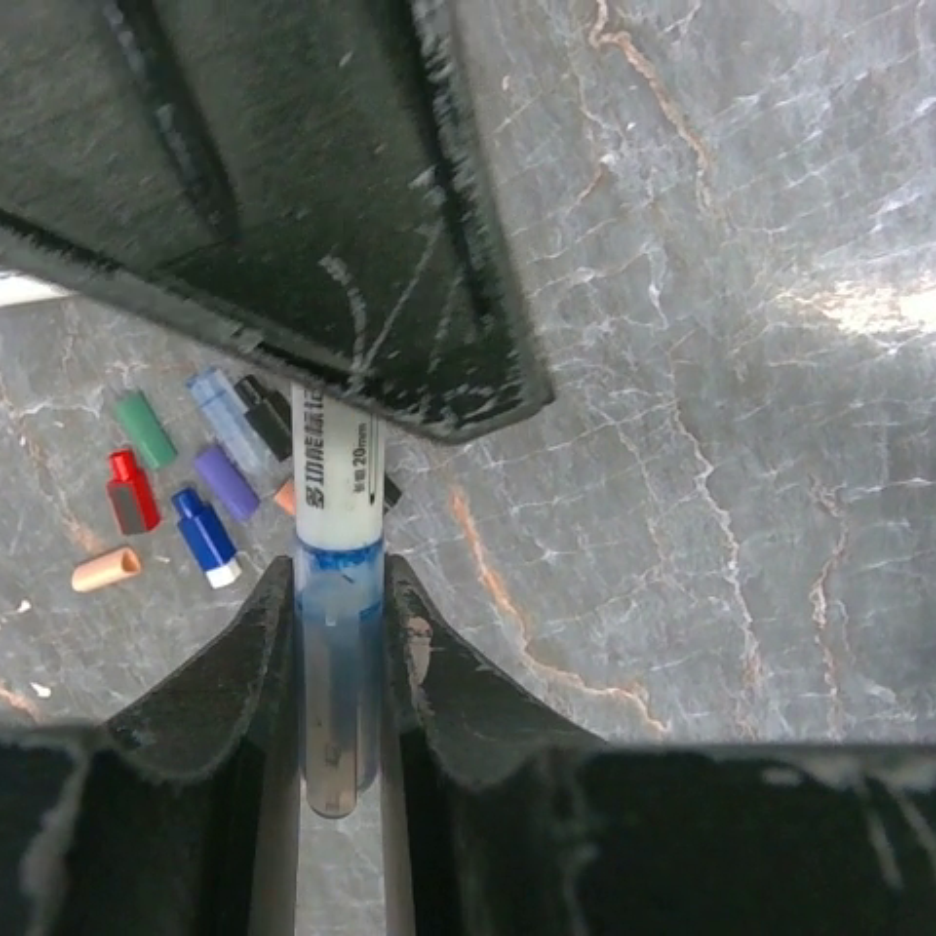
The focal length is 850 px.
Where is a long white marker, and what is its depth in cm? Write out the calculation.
Pixel: (336, 433)
Edge pixels: (295, 602), (381, 602)
Span in the image = 381 − 295 = 86 px
Actual span ≈ 1.2 cm
Distance from the camera = focal length × actual span ÷ span in the image = 850 × 1.2 ÷ 86 = 11.9 cm
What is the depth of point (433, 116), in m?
0.075
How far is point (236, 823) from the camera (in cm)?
5.6
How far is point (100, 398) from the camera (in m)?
0.342
